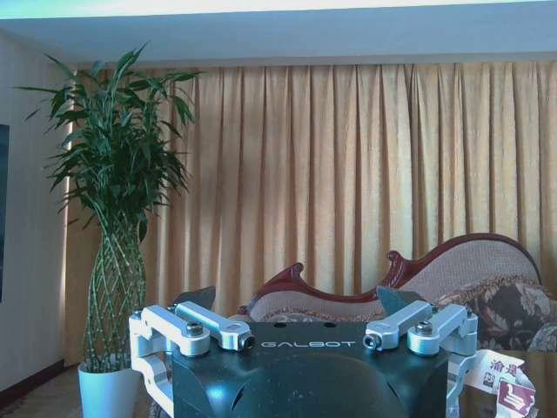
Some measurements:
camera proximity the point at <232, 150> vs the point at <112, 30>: point at <112, 30>
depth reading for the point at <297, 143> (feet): 8.5
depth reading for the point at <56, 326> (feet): 8.3
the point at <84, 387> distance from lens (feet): 5.8
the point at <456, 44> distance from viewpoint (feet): 7.1
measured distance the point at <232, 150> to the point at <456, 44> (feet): 5.5
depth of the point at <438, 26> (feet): 6.4
